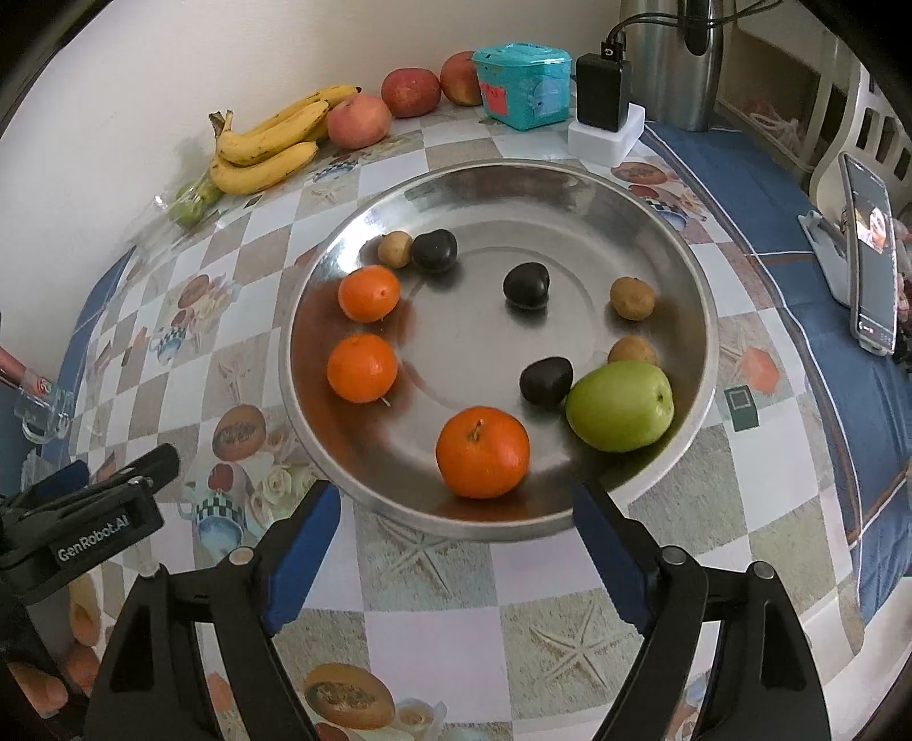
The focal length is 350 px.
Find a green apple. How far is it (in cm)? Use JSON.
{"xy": [620, 406], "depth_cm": 12.0}
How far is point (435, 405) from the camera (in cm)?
18.2
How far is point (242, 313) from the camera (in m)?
0.248
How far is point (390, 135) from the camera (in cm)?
32.1
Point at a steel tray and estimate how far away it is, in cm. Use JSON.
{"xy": [699, 342], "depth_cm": 13.8}
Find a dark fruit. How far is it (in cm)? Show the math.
Location: (546, 381)
Edges: (537, 407), (553, 357)
Size in pixels = sqrt((553 - 537)^2 + (407 - 357)^2) = 52 px
Real size: about 2.4 cm
Distance = focal length * real size / size in pixels = 350 * 2.4 / 52 = 16.2 cm
